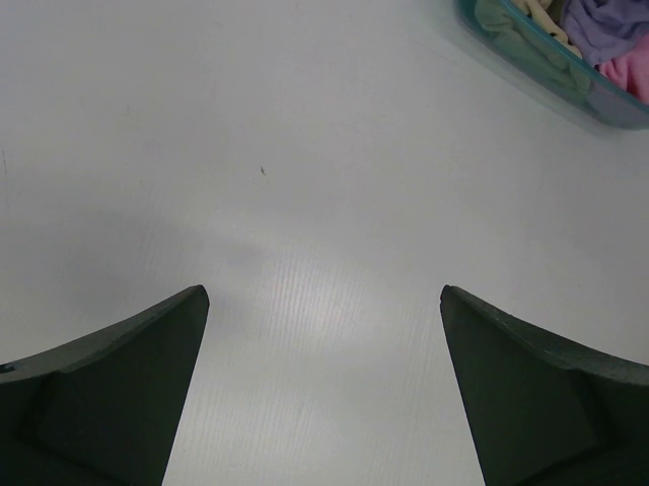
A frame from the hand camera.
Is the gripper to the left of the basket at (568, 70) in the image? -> yes
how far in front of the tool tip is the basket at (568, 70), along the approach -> 31.3 cm
